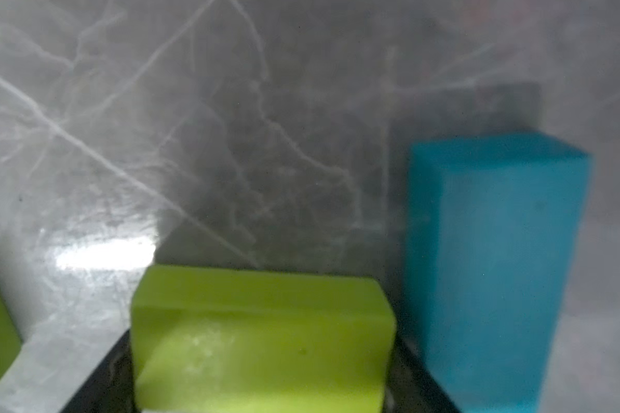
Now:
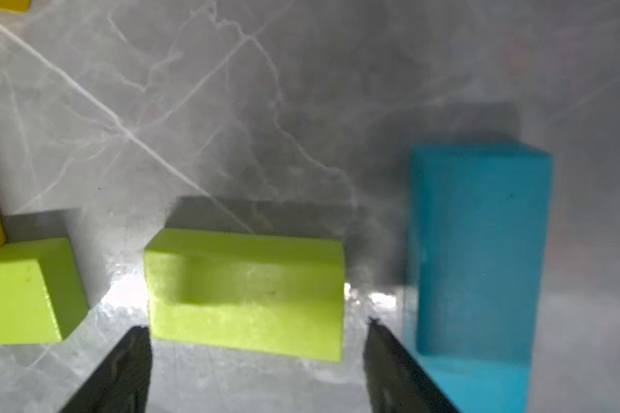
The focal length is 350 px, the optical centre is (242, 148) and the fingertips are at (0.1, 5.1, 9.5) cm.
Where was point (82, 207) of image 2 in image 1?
out of view
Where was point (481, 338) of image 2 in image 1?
[491, 371]
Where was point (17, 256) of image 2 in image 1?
out of view
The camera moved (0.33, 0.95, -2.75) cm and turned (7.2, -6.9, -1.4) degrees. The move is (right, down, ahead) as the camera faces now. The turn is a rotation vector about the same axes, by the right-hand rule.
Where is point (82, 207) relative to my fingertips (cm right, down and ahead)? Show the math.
Same point in image 1: out of view, so can't triangulate
Depth ≈ 12.4 cm
Right of the camera = (x - centre x) × depth / focal length = (82 - 242) × 12.4 / 350 = -5.7 cm
Down from the camera = (y - centre y) × depth / focal length = (207 - 148) × 12.4 / 350 = 2.1 cm
Offset = (right, down, depth) - fingertips = (-5.7, 2.1, 12.4) - (0.1, 5.1, 9.5) = (-5.8, -3.0, 2.9) cm
If I closed now, would that point be between the fingertips? no
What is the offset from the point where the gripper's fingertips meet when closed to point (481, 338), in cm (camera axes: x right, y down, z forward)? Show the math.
Same point in image 1: (491, 371)
Lens distortion: small
Corrected for the turn = (491, 371) rotated by (-7.2, 6.9, 1.4) degrees = (585, 477)
Parallax in y = 477 - 338 = 139 px
Pixels from centre = 477 - 148 = 329 px
Depth = (focal length × move down - pixels from centre × move ahead) / parallax = (350 × 0.95 - 329 × (-2.75)) / 139 = (332.5 - (-904.75)) / 139 = 1237.25 / 139 = 8.9 cm
Right of the camera ≈ 6.1 cm
Down from the camera ≈ 4.5 cm
Offset = (right, down, depth) - fingertips = (6.1, 4.5, 8.9) - (0.1, 5.1, 9.5) = (6.0, -0.6, -0.6) cm
If I closed now, would that point be between the fingertips? no
